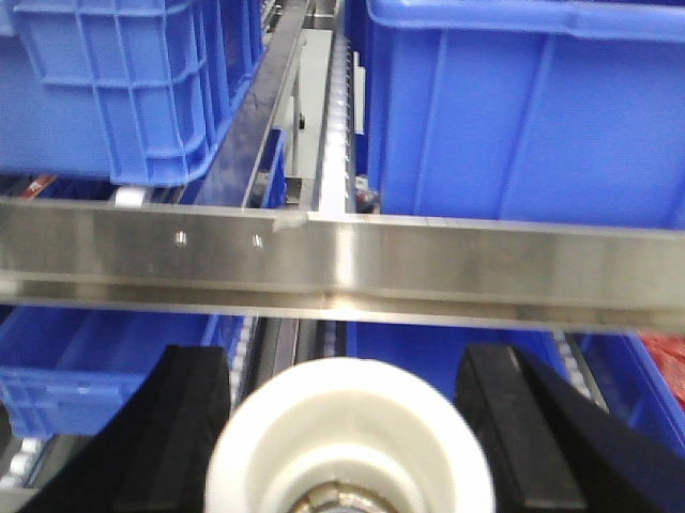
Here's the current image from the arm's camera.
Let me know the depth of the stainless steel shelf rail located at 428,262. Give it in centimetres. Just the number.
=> 40.0
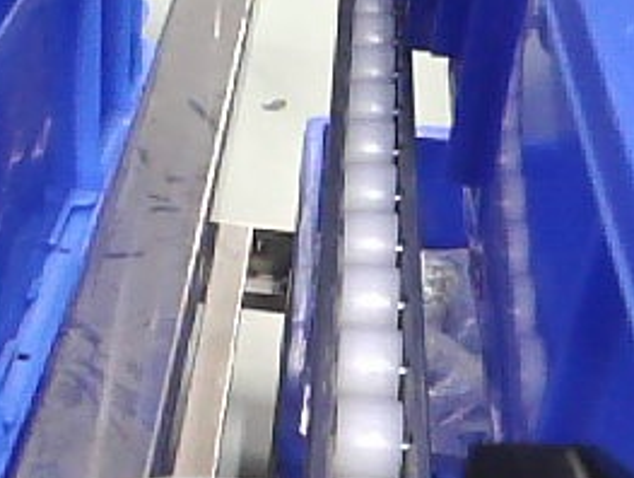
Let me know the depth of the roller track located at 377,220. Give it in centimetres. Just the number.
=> 51.6
